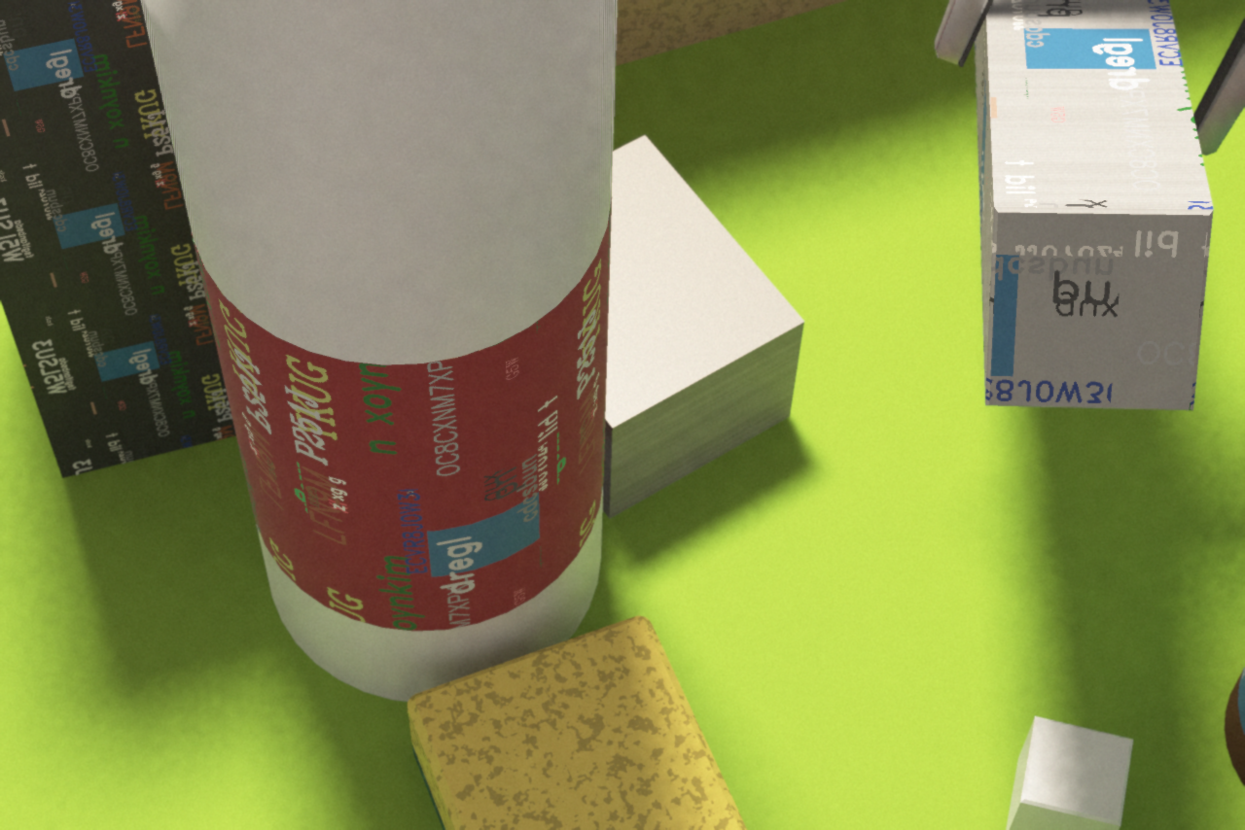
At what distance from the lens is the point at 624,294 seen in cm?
60.9

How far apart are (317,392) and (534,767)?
123 millimetres

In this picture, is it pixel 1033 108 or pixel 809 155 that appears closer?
pixel 1033 108

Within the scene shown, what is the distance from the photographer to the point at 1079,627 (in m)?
0.611

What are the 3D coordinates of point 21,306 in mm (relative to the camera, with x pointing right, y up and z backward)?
(-144, 26, -562)

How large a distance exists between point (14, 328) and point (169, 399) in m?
0.056

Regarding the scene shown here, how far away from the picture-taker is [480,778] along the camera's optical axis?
55.2 cm

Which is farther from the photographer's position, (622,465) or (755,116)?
(755,116)

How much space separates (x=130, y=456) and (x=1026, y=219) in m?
0.278

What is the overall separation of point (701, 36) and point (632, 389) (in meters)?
0.165

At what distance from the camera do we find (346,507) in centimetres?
51.6

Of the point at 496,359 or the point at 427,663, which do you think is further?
the point at 427,663

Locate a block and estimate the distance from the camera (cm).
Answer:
(1069, 778), 55.9 cm

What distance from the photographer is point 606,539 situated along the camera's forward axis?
0.622 m

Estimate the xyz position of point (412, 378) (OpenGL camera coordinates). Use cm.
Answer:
(-4.2, 0.7, -46.9)

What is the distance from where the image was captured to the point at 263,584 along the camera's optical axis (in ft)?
2.010

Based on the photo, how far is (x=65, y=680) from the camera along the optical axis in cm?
59.6

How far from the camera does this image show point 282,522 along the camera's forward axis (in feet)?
1.780
